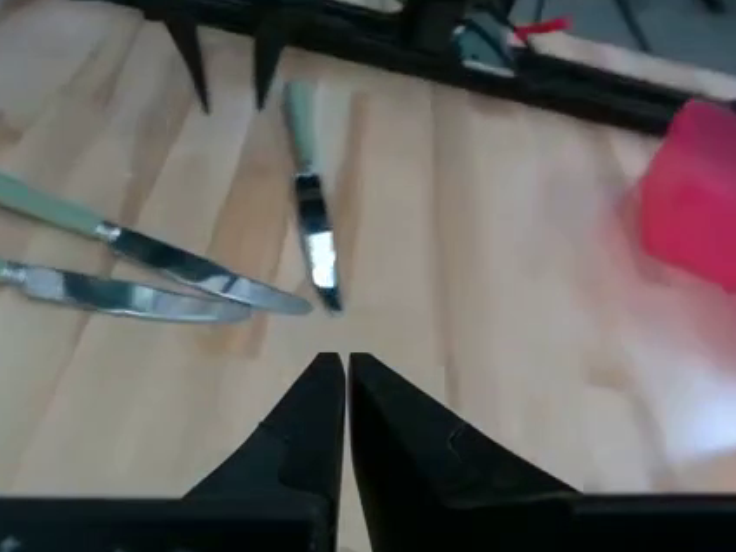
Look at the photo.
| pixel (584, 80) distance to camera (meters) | 0.564 |
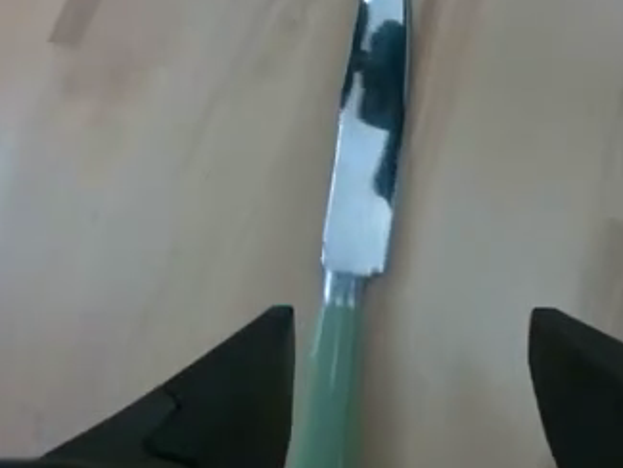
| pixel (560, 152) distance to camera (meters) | 0.168 |
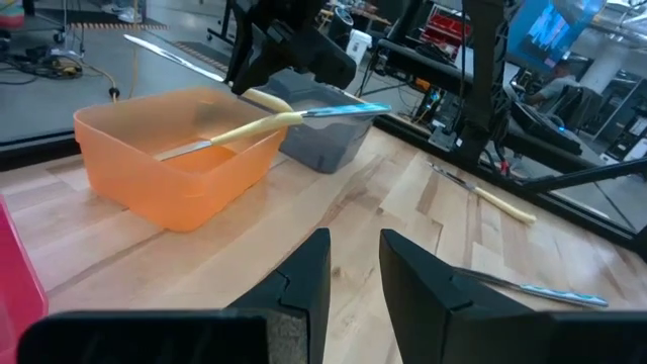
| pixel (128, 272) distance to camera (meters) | 0.237 |
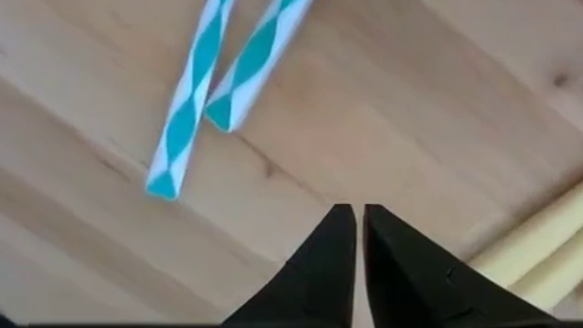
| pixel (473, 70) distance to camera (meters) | 0.173 |
